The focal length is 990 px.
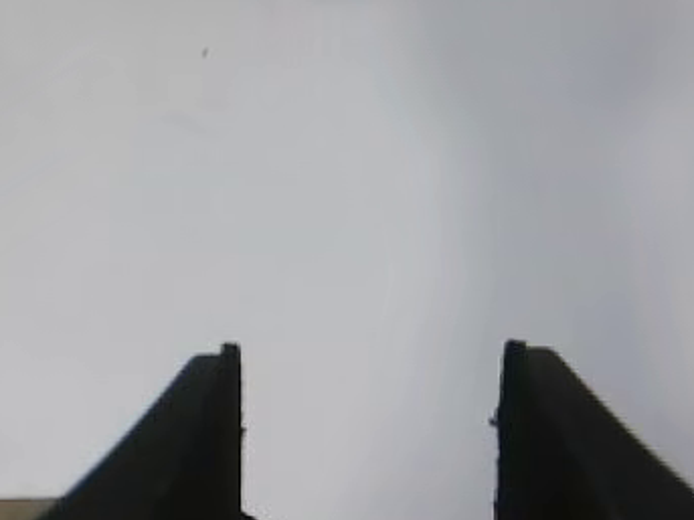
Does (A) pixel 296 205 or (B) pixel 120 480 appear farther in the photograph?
(A) pixel 296 205

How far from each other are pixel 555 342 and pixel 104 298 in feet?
0.448

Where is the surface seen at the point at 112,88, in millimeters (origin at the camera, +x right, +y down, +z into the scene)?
(-73, -53, 308)

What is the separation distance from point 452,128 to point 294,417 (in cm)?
9.7

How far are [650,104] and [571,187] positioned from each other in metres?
0.032

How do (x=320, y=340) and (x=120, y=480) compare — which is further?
(x=320, y=340)

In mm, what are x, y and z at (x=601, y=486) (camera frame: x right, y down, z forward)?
(22, 20, 87)

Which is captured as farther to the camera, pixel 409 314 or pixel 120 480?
pixel 409 314

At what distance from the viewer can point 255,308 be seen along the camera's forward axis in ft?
0.980

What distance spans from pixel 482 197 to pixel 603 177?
0.035 meters

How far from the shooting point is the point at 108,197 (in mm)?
308

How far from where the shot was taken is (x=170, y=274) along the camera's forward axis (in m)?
0.304

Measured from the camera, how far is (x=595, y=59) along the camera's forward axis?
28.2 centimetres

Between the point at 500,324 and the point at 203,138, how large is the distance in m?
0.106

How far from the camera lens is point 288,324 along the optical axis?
29.7 cm

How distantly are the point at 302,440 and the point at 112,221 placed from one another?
8.9cm

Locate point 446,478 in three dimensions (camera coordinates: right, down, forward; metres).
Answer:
(0.028, 0.062, 0.288)

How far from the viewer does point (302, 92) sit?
297mm

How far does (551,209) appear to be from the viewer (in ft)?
0.930

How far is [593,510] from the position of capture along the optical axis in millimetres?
83

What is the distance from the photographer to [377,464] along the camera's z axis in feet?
0.957
